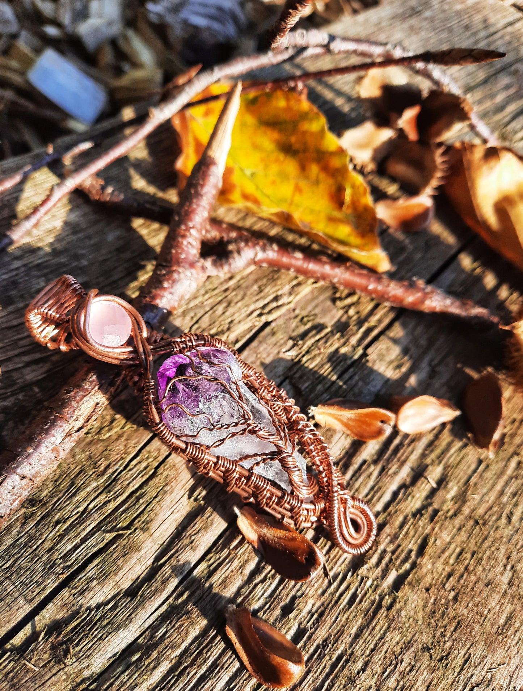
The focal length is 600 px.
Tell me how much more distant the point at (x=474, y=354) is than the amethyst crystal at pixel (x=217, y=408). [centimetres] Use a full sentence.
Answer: In this image, the point at (x=474, y=354) is behind the amethyst crystal at pixel (x=217, y=408) by roughly 3.2 cm.
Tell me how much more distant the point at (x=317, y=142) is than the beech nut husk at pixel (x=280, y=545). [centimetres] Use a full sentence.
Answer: In this image, the point at (x=317, y=142) is behind the beech nut husk at pixel (x=280, y=545) by roughly 2.0 cm.
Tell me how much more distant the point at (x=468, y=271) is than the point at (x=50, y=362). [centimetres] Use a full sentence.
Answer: In this image, the point at (x=468, y=271) is behind the point at (x=50, y=362) by roughly 3.1 cm.
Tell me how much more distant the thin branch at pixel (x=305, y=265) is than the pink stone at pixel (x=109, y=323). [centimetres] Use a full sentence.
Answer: In this image, the thin branch at pixel (x=305, y=265) is behind the pink stone at pixel (x=109, y=323) by roughly 2.7 cm.
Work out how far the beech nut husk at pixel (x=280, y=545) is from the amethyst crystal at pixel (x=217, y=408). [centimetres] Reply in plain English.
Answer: Straight-line distance, the beech nut husk at pixel (x=280, y=545) to the amethyst crystal at pixel (x=217, y=408): 2.5 cm.
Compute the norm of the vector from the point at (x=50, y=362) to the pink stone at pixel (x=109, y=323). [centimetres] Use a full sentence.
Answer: The straight-line distance between the point at (x=50, y=362) and the pink stone at pixel (x=109, y=323) is 2.2 cm.
